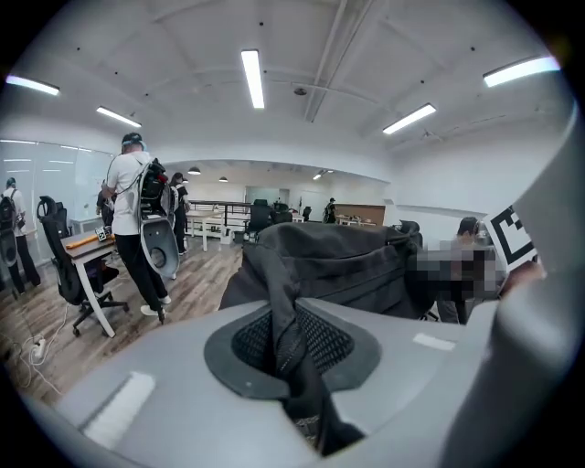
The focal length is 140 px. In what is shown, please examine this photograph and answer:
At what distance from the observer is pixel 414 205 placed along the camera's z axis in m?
3.032

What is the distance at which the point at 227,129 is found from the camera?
300.3 centimetres

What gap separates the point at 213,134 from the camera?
2.998 metres

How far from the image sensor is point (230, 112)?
9.418ft

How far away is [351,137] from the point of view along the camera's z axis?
333.0cm

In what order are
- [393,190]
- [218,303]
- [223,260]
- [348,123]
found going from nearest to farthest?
[218,303]
[223,260]
[348,123]
[393,190]

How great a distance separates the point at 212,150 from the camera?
10.203ft

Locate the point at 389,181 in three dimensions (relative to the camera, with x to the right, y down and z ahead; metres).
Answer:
(3.214, -1.624, 3.697)

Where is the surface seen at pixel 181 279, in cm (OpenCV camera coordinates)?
(-156.6, 68.7, 165.4)

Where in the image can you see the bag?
(338, 266)

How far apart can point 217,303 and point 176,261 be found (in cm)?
71.3

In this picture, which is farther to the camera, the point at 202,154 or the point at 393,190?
the point at 393,190

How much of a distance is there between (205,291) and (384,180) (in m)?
5.171

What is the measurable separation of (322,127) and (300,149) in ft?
3.056

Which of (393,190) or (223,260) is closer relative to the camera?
(223,260)

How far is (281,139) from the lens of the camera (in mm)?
3230

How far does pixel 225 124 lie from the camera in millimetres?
2960

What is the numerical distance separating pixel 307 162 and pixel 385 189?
292.0cm
